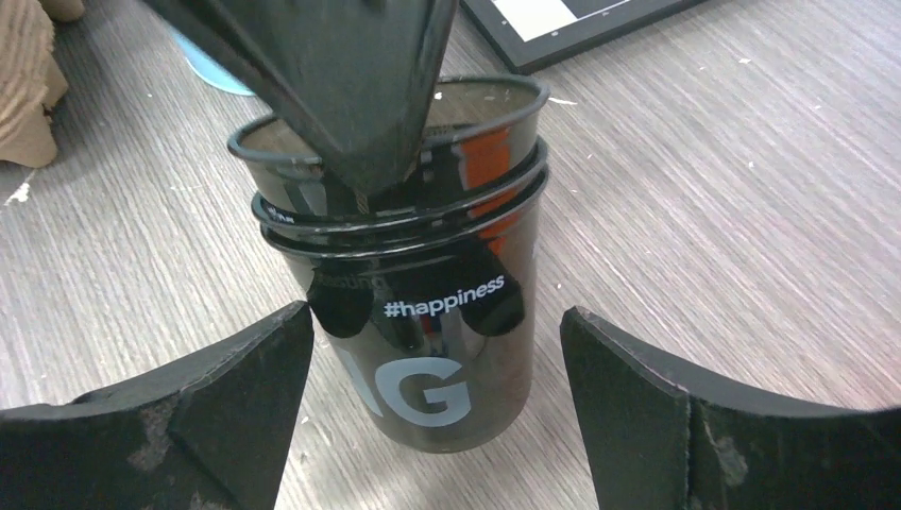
How far is the black paper cup @ column 486, row 106 laterally from where the fingertips are? Tell me briefly. Estimate: 0.6in right.
What advance is still needed to bring the fingertips level with the black paper cup @ column 486, row 106? Tell me briefly. 1.6in or so.
